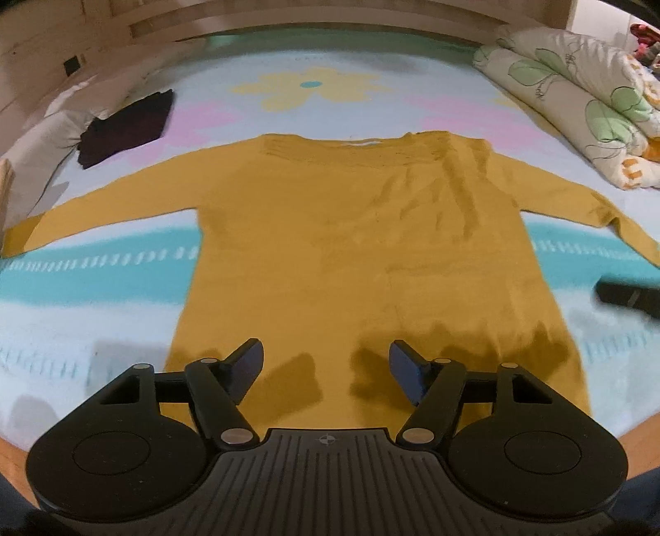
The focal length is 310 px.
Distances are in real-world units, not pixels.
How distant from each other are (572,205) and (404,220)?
28.3cm

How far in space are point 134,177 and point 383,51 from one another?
0.760 m

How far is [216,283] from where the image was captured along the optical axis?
0.260 meters

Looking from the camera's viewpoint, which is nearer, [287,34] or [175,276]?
[175,276]

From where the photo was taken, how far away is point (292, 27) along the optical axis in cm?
80.8

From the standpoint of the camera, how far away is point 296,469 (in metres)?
0.051

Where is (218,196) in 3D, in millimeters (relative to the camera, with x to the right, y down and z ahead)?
(-128, -93, 333)

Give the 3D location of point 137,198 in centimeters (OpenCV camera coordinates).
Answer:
(-25.4, -10.3, 34.1)

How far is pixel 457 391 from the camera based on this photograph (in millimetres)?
78

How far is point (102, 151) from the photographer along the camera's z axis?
0.415m

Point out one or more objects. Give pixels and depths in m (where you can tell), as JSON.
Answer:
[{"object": "flower-patterned bed sheet", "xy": [103, 288], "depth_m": 0.260}, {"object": "rolled floral quilt", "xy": [578, 103]}, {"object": "dark folded garment", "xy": [123, 129], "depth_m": 0.450}]

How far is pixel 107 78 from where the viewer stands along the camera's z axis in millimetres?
538

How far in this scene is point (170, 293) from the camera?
0.848 ft

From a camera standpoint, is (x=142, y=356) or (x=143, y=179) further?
(x=143, y=179)

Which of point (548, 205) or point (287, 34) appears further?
point (287, 34)

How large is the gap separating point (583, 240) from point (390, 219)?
27.3 cm

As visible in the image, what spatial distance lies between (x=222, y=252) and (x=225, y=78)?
0.565m

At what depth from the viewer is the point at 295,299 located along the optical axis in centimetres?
25.0
